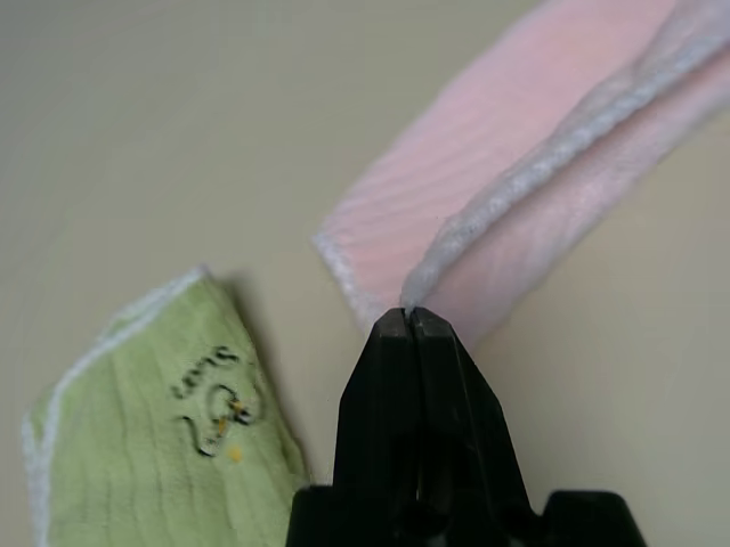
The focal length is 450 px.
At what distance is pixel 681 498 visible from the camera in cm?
17.3

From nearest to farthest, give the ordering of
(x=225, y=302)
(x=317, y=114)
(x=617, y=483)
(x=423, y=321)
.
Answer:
(x=423, y=321) → (x=617, y=483) → (x=225, y=302) → (x=317, y=114)

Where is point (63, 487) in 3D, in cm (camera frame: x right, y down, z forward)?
(-14.9, 10.3, 21.7)

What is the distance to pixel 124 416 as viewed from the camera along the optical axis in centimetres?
22.4

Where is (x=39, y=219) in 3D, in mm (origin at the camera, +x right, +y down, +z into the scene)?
(-289, -51, 391)

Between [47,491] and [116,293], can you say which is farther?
[116,293]

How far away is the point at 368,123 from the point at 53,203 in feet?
0.97

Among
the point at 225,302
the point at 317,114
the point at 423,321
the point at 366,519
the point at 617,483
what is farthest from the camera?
the point at 317,114

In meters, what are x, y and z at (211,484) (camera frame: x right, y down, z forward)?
(-0.070, 0.094, 0.201)

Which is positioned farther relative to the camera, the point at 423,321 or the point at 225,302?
the point at 225,302

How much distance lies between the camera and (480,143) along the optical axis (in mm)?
237

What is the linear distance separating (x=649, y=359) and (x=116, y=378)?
25.9cm

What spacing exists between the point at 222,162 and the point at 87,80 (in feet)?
0.79

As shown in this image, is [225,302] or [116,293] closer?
[225,302]

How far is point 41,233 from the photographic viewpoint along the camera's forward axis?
0.38 m

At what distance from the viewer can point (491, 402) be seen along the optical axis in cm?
8.2

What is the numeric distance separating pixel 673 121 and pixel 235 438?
0.800 feet

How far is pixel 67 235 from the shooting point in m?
0.37

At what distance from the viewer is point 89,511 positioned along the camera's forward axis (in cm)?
20.7

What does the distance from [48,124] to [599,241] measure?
509 mm

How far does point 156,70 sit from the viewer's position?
41.4 centimetres

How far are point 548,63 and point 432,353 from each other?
236 millimetres

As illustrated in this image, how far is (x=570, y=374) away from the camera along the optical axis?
7.97 inches
